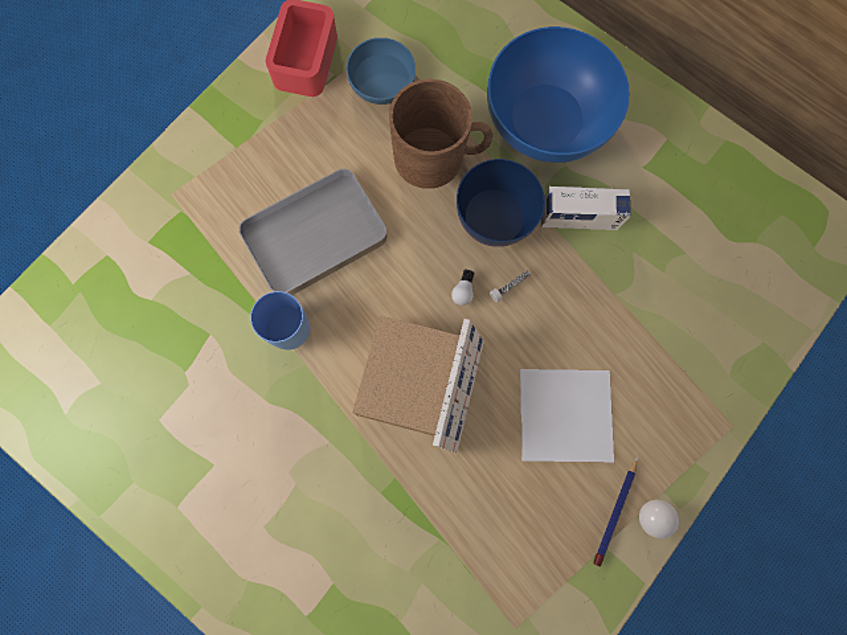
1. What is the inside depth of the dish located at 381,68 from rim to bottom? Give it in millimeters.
22
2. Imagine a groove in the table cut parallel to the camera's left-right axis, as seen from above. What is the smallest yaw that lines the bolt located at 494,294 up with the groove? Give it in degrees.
36
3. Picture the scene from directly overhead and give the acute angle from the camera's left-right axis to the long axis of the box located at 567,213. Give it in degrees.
2
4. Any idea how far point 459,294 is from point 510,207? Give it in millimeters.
134
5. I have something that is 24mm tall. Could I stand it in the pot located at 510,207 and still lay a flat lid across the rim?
yes
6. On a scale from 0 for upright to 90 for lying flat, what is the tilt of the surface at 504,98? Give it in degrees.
50
